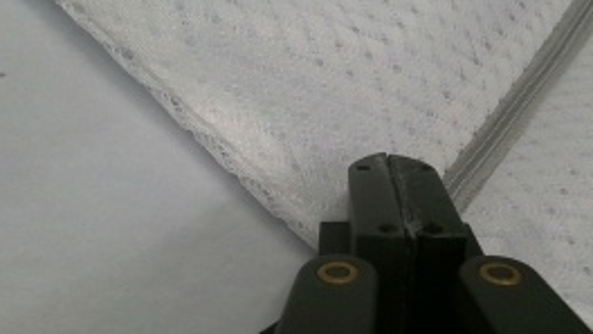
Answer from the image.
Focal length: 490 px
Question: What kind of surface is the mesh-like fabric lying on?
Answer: A plain, pale, smooth surface

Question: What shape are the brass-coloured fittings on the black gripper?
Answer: Round, like rings

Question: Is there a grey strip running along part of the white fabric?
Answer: Yes, a grey strip runs across the white fabric.

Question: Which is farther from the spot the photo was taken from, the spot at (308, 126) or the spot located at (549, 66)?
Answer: The spot located at (549, 66)

